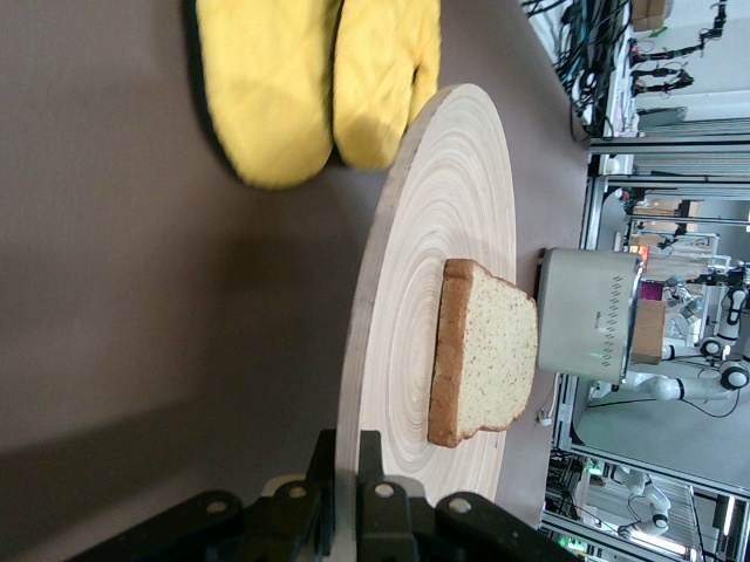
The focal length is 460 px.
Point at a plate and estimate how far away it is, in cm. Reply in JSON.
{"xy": [440, 246], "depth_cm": 26.2}
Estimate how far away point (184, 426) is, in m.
0.214
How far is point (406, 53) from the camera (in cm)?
29.4
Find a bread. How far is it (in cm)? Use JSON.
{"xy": [484, 348], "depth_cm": 28.9}
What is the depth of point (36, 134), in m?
0.153
